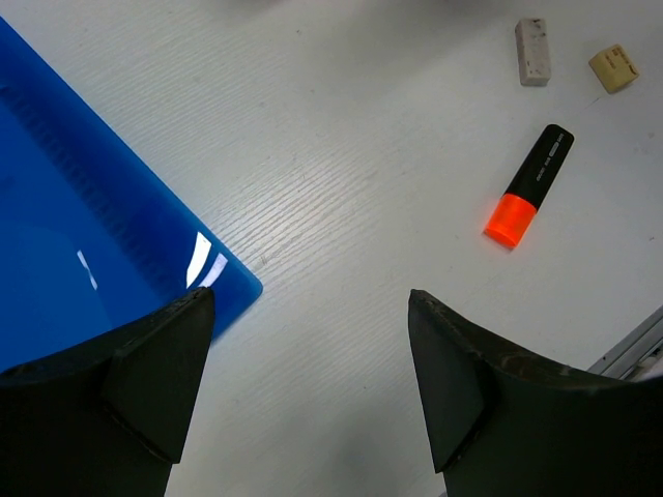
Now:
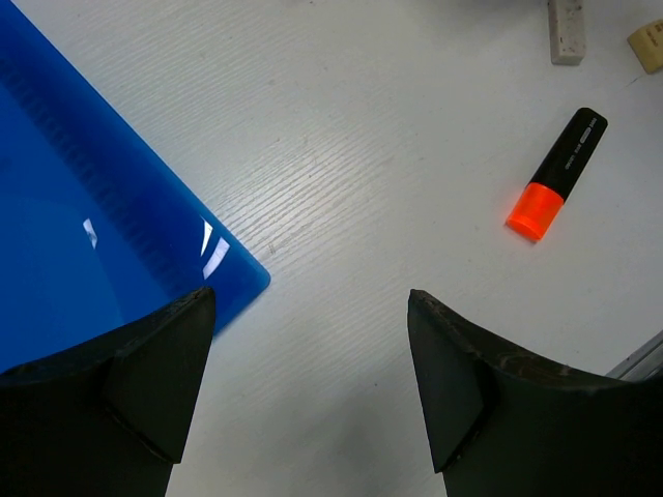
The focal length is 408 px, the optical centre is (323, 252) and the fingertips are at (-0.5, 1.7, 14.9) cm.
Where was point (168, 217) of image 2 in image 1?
[165, 231]
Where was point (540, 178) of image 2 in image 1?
[513, 189]
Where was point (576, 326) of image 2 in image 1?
[554, 328]
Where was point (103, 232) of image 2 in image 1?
[102, 249]
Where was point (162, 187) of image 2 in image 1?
[159, 203]
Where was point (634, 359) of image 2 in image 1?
[611, 358]
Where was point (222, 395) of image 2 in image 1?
[216, 400]
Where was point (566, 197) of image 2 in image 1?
[538, 206]
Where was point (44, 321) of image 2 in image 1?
[43, 336]
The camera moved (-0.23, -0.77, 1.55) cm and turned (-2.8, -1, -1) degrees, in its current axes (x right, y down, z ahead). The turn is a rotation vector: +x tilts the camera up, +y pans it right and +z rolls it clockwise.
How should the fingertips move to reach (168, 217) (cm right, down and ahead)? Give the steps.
In image 1: (165, 231)
Lens distortion: small
With the camera's turn undone = (165, 231) rotated by (2.8, 1, 1) degrees = (173, 208)
Disparity in y = 208 - 217 = -9 px, too small to triangulate
Depth ≈ 26.6 cm
Right of the camera = (x - centre x) · depth / focal length = (168 - 323) · 26.6 / 408 = -10.1 cm
Down from the camera = (y - centre y) · depth / focal length = (217 - 252) · 26.6 / 408 = -2.3 cm
From the fingertips = (right, down, depth) - fingertips = (-10.1, -2.3, 26.6) - (-0.5, 1.7, 14.9) = (-9.6, -4.0, 11.7) cm
Between the fingers? no
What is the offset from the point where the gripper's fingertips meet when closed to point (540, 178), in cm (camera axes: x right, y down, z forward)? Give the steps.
In image 1: (513, 189)
Lens distortion: small
With the camera's turn undone = (513, 189) rotated by (2.8, 1, 1) degrees = (525, 171)
Disparity in x = 525 - 540 = -15 px
Pixels from centre = 525 - 323 = 202 px
Depth = (focal length · move right - pixels from centre · move ahead) / disparity = (408 · (-0.23) - 202 · 1.55) / (-15) = (-93.84 - 313.1) / (-15) = -406.94 / (-15) = 27.1 cm
Right of the camera = (x - centre x) · depth / focal length = (540 - 323) · 27.1 / 408 = 14.4 cm
Down from the camera = (y - centre y) · depth / focal length = (178 - 252) · 27.1 / 408 = -4.9 cm
From the fingertips = (right, down, depth) - fingertips = (14.4, -4.9, 27.1) - (-0.5, 1.7, 14.9) = (14.9, -6.6, 12.2) cm
Between the fingers? no
